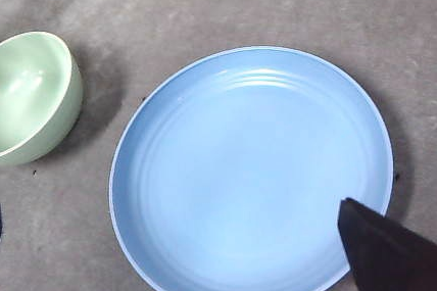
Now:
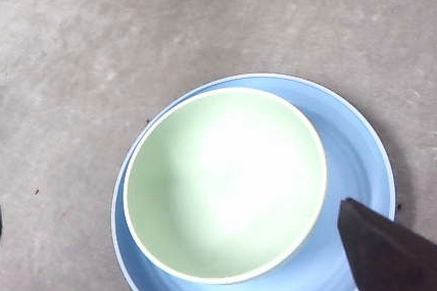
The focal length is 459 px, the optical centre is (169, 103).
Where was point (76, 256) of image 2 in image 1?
[74, 234]
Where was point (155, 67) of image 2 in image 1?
[150, 44]
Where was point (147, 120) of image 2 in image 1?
[143, 98]
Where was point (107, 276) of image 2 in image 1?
[106, 253]
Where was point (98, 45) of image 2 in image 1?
[92, 23]
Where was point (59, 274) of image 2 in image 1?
[58, 252]
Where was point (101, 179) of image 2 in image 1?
[98, 157]
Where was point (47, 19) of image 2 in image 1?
out of view
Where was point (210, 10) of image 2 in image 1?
out of view
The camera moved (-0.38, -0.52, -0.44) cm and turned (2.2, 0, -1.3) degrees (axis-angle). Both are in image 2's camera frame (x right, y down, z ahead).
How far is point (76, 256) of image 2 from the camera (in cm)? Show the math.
In image 1: (74, 234)
Lens distortion: small
With the camera's turn undone = (74, 234) rotated by (-2.2, 0, 1.3) degrees = (70, 251)
Parallax in x = 70 - 76 = -6 px, too small to triangulate
Depth: about 37.1 cm
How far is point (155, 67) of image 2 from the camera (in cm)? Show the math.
In image 1: (150, 44)
Lens distortion: small
With the camera's turn undone = (150, 44) rotated by (-2.2, 0, 1.3) degrees = (151, 61)
Parallax in y = 61 - 67 = -6 px, too small to triangulate
Depth: about 45.4 cm
